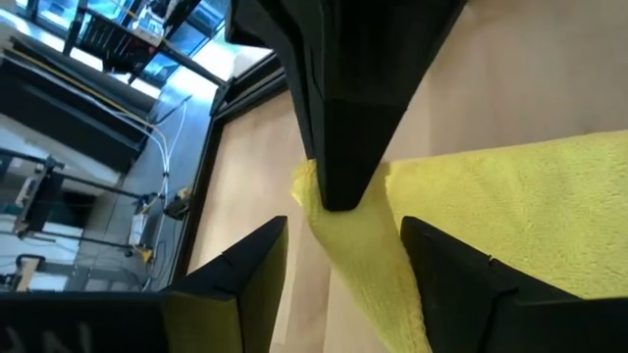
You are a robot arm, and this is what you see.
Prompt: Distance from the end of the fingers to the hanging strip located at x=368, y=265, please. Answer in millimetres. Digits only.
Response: 12

